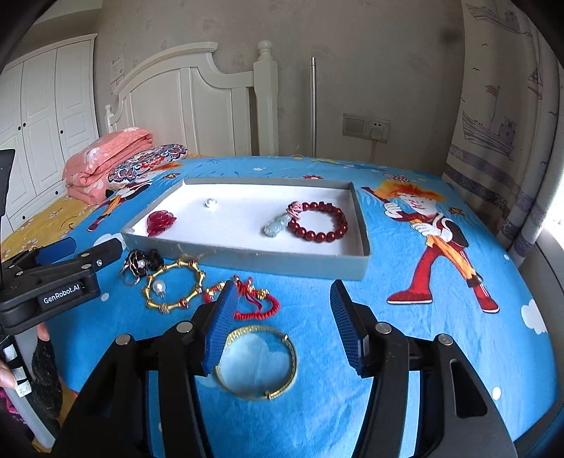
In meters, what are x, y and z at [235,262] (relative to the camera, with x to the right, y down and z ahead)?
(-0.048, 0.029, 0.211)

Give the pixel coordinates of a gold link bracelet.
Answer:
[175, 287]

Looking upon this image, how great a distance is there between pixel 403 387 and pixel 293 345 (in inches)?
4.57

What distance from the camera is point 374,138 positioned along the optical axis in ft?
2.34

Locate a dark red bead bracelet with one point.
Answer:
(317, 221)

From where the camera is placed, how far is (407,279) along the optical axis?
196mm

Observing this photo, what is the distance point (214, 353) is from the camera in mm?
70

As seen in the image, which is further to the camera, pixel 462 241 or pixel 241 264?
pixel 462 241

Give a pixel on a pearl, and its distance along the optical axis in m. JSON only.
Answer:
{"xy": [210, 202], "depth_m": 0.320}

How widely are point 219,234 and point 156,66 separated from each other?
4.070ft

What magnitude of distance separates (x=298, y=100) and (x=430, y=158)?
0.56 metres

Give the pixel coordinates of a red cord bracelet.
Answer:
[255, 299]

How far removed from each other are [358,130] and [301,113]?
234 millimetres

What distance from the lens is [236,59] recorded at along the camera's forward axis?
2.346 ft

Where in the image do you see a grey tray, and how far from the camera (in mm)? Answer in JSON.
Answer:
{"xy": [246, 259], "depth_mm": 204}

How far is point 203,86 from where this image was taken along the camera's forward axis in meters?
0.79

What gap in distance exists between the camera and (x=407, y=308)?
169mm

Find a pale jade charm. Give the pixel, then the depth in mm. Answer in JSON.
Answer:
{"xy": [277, 225], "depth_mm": 255}

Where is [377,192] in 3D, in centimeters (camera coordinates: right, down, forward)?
(17.0, -7.3, 36.5)

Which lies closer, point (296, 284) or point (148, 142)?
point (296, 284)

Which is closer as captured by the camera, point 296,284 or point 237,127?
point 296,284

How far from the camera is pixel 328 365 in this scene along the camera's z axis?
13.5cm

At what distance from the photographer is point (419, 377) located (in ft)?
0.37
